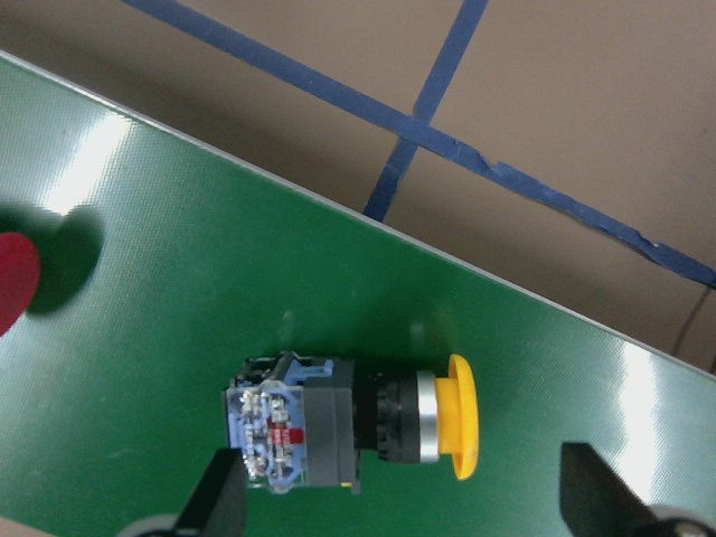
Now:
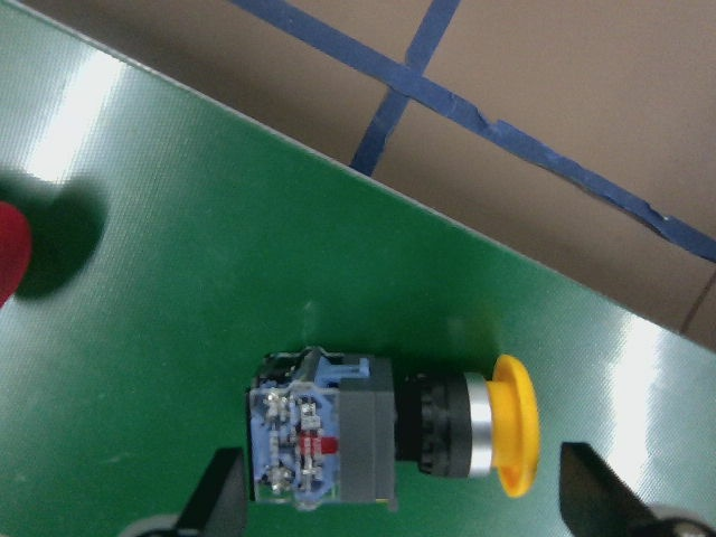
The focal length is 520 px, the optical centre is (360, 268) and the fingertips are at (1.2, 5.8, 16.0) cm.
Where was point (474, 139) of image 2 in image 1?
[477, 179]
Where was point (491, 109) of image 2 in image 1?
[492, 152]
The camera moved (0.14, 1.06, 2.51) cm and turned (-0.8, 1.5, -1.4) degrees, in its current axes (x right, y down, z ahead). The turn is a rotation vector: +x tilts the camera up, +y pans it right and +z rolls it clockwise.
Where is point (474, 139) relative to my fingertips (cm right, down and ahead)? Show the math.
Same point in image 1: (477, 179)
Lens distortion: small
Without the rotation = (477, 179) rotated by (0.8, -1.5, 1.4) degrees = (465, 175)
Disparity in y = 175 - 139 = 36 px
Pixels from centre = 175 - 268 = -93 px
Depth = (focal length · move down - pixels from centre · move ahead) / disparity = (520 · 1.06 - (-93) · 2.51) / 36 = (551.2 - (-233.43)) / 36 = 784.63 / 36 = 21.8 cm
Right of the camera = (x - centre x) · depth / focal length = (474 - 360) · 21.8 / 520 = 4.8 cm
Down from the camera = (y - centre y) · depth / focal length = (139 - 268) · 21.8 / 520 = -5.4 cm
Offset = (right, down, depth) - fingertips = (4.8, -5.4, 21.8) - (1.2, 5.8, 16.0) = (3.6, -11.2, 5.8) cm
Would closing now pinch that exact spot? no
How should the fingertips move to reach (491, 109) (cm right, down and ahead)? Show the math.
Same point in image 1: (492, 152)
Lens distortion: small
Without the rotation = (492, 152) rotated by (0.8, -1.5, 1.4) degrees = (481, 148)
Disparity in y = 148 - 109 = 39 px
Pixels from centre = 148 - 268 = -120 px
Depth = (focal length · move down - pixels from centre · move ahead) / disparity = (520 · 1.06 - (-120) · 2.51) / 39 = (551.2 - (-301.2)) / 39 = 852.4 / 39 = 21.9 cm
Right of the camera = (x - centre x) · depth / focal length = (491 - 360) · 21.9 / 520 = 5.5 cm
Down from the camera = (y - centre y) · depth / focal length = (109 - 268) · 21.9 / 520 = -6.7 cm
Offset = (right, down, depth) - fingertips = (5.5, -6.7, 21.9) - (1.2, 5.8, 16.0) = (4.3, -12.5, 5.9) cm
Would closing now pinch that exact spot? no
